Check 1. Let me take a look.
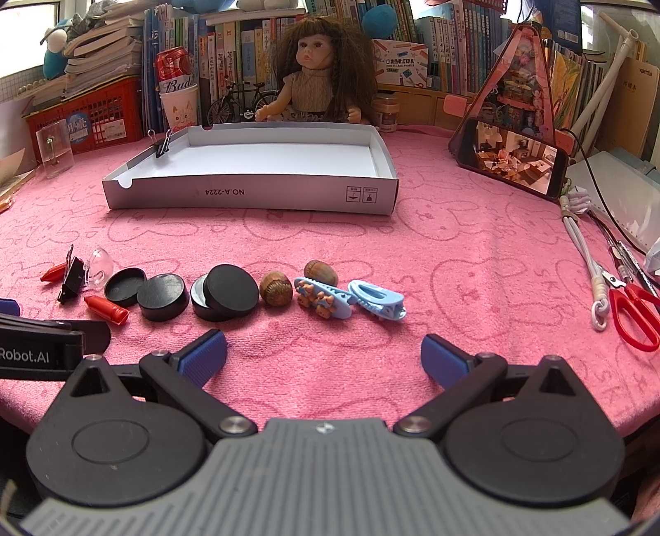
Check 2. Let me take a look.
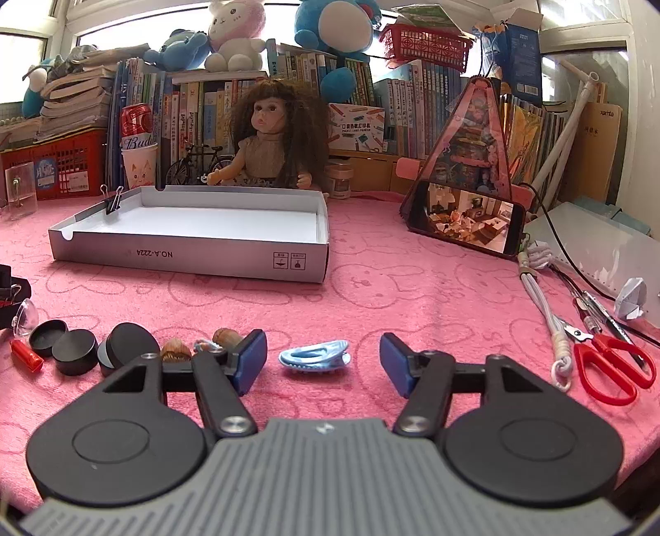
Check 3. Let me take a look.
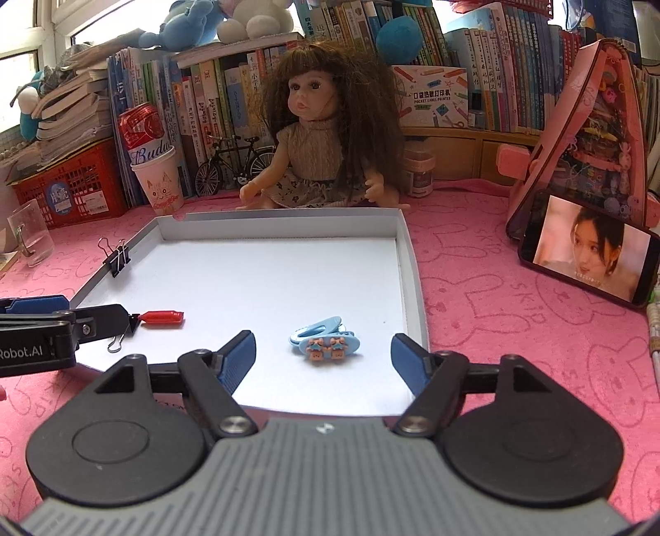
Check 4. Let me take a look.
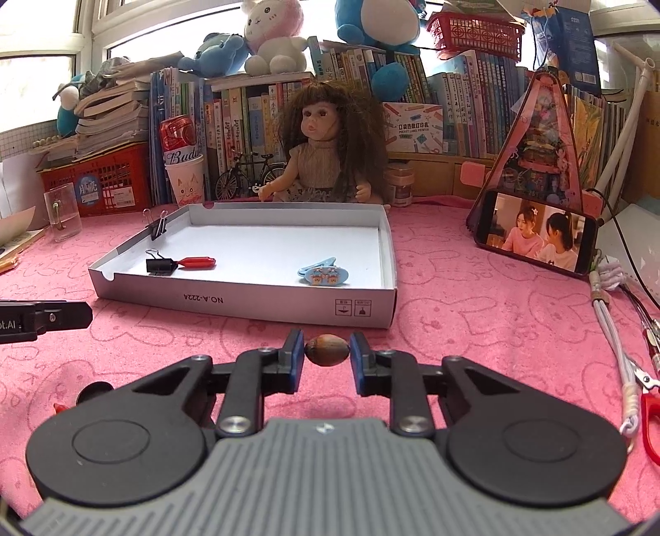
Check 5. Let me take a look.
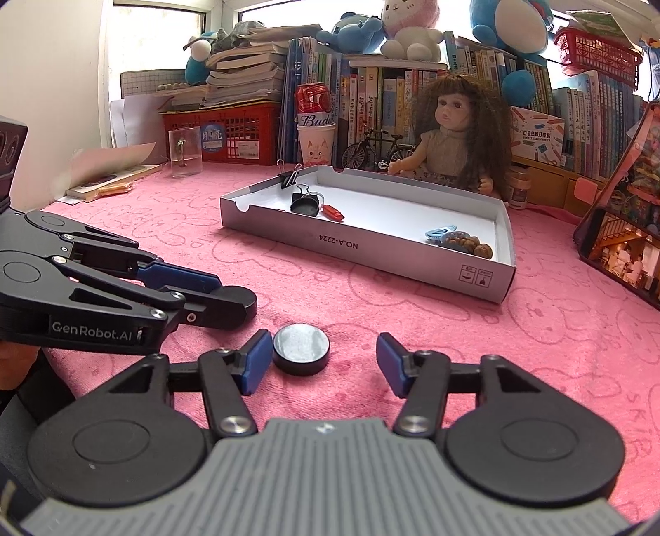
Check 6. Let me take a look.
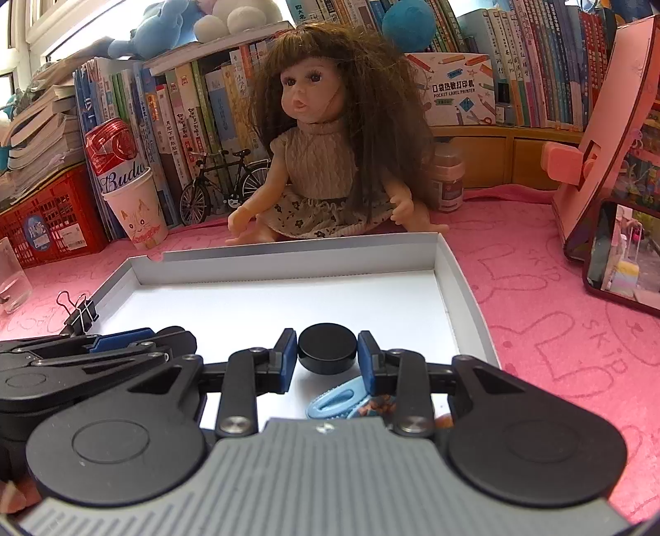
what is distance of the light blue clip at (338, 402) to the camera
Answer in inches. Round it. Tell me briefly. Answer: The depth is 6in.
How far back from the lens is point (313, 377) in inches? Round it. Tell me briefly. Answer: Estimated at 7in.
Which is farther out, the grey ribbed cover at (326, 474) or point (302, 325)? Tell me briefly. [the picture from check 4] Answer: Looks like point (302, 325).
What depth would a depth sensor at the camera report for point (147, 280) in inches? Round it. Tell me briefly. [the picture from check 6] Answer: It's 11in away.
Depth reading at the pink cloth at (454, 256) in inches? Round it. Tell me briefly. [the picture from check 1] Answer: The depth is 9in.
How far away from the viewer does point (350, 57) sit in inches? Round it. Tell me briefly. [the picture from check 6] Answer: About 9in.
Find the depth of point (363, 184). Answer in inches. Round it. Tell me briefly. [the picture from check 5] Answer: Maybe 19in.
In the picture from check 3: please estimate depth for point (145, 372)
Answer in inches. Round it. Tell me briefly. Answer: 3in or so.
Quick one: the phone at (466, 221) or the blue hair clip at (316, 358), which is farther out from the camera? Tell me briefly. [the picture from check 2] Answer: The phone is more distant.
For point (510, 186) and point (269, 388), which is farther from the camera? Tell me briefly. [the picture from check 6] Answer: Point (510, 186) is deeper.
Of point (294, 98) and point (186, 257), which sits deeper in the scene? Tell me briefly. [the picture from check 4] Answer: The more distant is point (294, 98).
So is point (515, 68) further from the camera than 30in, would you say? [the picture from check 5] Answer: no
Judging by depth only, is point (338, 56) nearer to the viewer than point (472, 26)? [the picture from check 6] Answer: yes
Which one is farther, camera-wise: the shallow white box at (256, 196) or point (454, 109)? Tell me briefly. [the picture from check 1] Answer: Point (454, 109) is the farther one.
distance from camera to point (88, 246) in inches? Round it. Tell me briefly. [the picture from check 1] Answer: 9in or so.
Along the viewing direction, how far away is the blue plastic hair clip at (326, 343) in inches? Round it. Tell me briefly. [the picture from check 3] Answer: Close to 8in.
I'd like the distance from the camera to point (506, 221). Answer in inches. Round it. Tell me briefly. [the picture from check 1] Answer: Roughly 11in from the viewpoint.
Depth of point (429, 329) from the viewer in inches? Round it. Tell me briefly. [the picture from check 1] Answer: That's 7in.
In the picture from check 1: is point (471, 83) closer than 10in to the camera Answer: no
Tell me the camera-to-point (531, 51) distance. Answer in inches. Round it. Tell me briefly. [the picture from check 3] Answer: It's roughly 13in from the lens.
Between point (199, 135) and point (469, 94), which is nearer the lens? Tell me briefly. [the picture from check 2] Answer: That would be point (469, 94).
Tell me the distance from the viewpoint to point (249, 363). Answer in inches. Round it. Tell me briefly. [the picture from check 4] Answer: Roughly 3in from the viewpoint.
